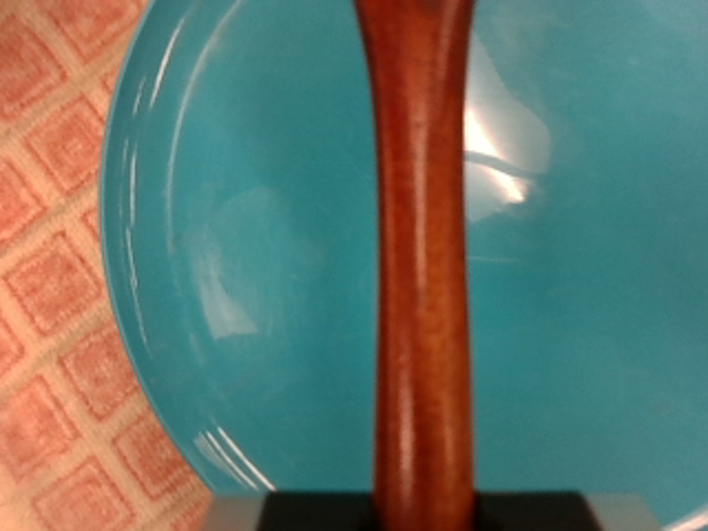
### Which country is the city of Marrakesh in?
Morocco

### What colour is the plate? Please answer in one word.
Teal

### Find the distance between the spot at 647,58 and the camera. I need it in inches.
~5.8 in

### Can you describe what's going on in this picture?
A glossy reddish-brown handle, which looks wooden, runs up the middle of the view between the dark tips of a gripper. Behind it is a shiny teal plate resting on a pinkish-orange fabric with a pattern of squares.

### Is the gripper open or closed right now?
Closed around the handle

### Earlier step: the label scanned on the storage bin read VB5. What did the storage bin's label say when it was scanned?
The storage bin's label read VB5.

